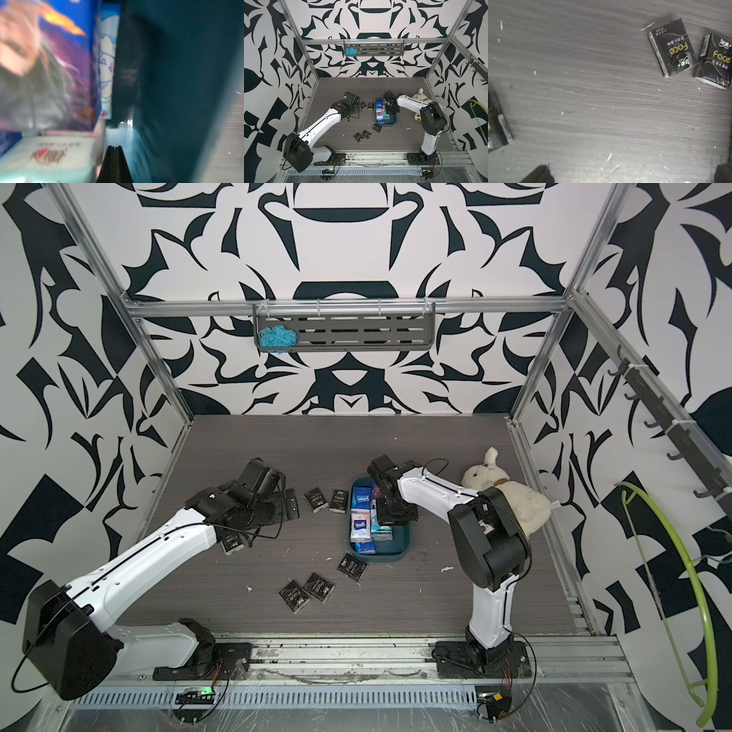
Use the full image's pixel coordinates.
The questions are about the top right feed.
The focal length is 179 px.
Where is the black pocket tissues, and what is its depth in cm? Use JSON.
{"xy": [673, 49], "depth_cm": 23.7}
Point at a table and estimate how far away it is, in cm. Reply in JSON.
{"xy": [563, 3], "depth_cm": 23.7}
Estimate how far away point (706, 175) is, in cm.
25.6
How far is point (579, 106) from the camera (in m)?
0.231
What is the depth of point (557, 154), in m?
0.222
